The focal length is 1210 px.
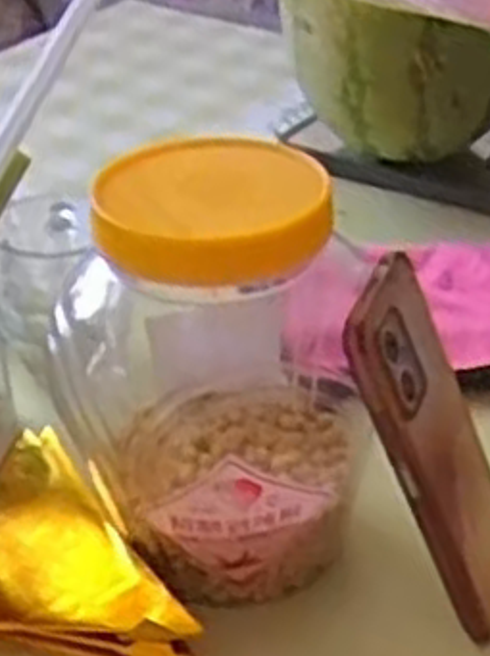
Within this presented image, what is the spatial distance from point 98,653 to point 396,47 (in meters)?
0.457

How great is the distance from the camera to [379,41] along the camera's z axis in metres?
0.801

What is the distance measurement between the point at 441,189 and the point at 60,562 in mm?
397

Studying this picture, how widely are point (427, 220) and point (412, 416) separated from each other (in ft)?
1.400

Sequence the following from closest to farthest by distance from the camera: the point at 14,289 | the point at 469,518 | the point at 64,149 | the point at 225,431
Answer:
the point at 469,518, the point at 225,431, the point at 14,289, the point at 64,149

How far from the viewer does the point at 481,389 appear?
26.73 inches

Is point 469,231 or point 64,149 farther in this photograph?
point 64,149

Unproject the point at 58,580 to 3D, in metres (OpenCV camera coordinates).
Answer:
(-0.105, 0.142, 0.680)

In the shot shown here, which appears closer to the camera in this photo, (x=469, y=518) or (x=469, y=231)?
(x=469, y=518)

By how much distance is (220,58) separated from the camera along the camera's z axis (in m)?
1.152

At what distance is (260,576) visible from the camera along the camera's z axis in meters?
0.533

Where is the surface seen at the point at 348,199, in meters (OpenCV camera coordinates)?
(0.076, -0.094, 0.893)

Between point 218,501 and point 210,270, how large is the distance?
0.096 m

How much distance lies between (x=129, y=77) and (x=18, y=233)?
370 millimetres

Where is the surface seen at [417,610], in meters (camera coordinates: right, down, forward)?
(0.080, 0.131, 0.549)

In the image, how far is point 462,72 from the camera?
31.78 inches

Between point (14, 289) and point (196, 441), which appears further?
point (14, 289)

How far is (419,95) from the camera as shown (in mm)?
817

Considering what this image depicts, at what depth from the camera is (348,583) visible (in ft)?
1.859

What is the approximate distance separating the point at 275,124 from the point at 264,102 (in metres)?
0.031

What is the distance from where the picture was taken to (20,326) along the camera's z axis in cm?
67.5

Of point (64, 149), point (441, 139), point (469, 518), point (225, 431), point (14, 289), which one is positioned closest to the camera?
point (469, 518)

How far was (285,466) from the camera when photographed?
0.561 metres
